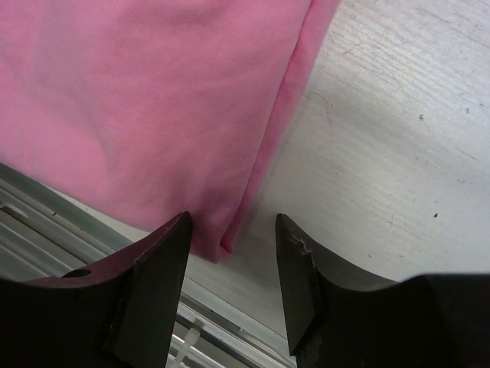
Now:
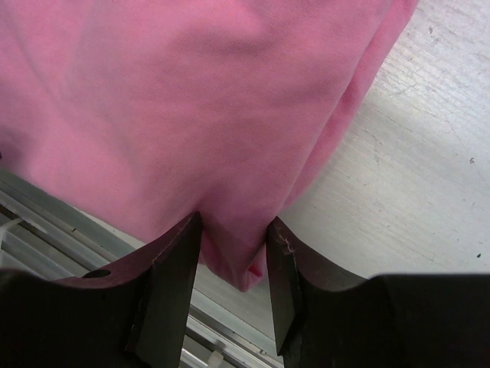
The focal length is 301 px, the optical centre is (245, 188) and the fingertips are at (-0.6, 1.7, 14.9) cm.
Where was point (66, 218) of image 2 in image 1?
[46, 202]
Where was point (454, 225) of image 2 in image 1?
[409, 184]
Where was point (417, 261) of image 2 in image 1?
[376, 224]
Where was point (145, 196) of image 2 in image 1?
[109, 169]
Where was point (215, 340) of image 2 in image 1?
[194, 319]
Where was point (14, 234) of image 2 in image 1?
out of view
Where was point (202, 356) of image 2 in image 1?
[179, 333]
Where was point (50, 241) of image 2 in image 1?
[32, 226]
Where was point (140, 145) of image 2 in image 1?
[100, 117]
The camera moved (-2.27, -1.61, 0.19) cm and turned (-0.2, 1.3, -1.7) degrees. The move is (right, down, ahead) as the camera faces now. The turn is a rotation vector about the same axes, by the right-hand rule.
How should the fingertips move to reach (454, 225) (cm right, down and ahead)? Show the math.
Match in image 1: (409, 184)
Lens distortion: small
With the camera's turn undone = (409, 184) rotated by (0.2, -1.3, 1.7) degrees = (400, 188)
Parallax in x = 400 − 454 = -54 px
Pixels from centre = 400 − 245 = 155 px
Depth = (focal length × move right − pixels from centre × move ahead) / parallax = (301 × (-2.27) − 155 × 0.19) / (-54) = (-683.27 − 29.45) / (-54) = -712.72 / (-54) = 13.2 cm
Right of the camera = (x − centre x) × depth / focal length = (454 − 245) × 13.2 / 301 = 9.2 cm
Down from the camera = (y − centre y) × depth / focal length = (225 − 188) × 13.2 / 301 = 1.6 cm
From the fingertips = (right, down, depth) − fingertips = (9.2, 1.6, 13.2) − (-0.6, 1.7, 14.9) = (9.8, -0.1, -1.7) cm
Would closing now pinch that exact spot? no
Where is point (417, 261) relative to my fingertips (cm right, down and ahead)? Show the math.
Match in image 1: (376, 224)
Lens distortion: small
With the camera's turn undone = (376, 224) rotated by (0.2, -1.3, 1.7) degrees = (367, 226)
Parallax in x = 367 − 417 = -50 px
Pixels from centre = 367 − 245 = 122 px
Depth = (focal length × move right − pixels from centre × move ahead) / parallax = (301 × (-2.27) − 122 × 0.19) / (-50) = (-683.27 − 23.18) / (-50) = -706.45 / (-50) = 14.1 cm
Right of the camera ≈ 8.2 cm
Down from the camera ≈ 3.5 cm
From the fingertips = (right, down, depth) − fingertips = (8.2, 3.5, 14.1) − (-0.6, 1.7, 14.9) = (8.8, 1.8, -0.8) cm
Would closing now pinch that exact spot? no
